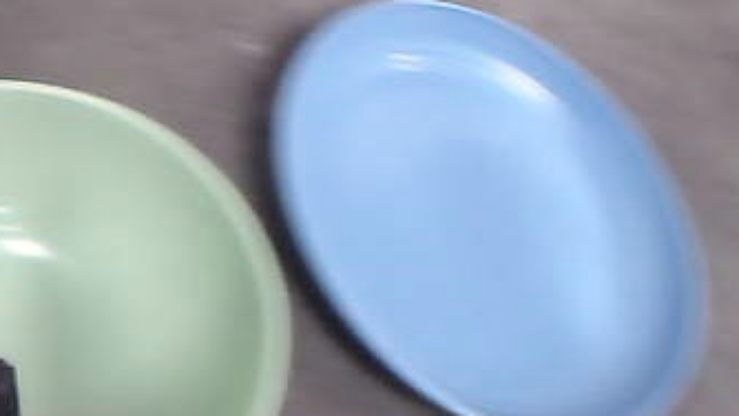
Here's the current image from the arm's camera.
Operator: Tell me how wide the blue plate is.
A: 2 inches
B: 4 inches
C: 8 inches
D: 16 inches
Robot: C
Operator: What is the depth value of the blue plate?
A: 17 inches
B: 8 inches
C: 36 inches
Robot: A
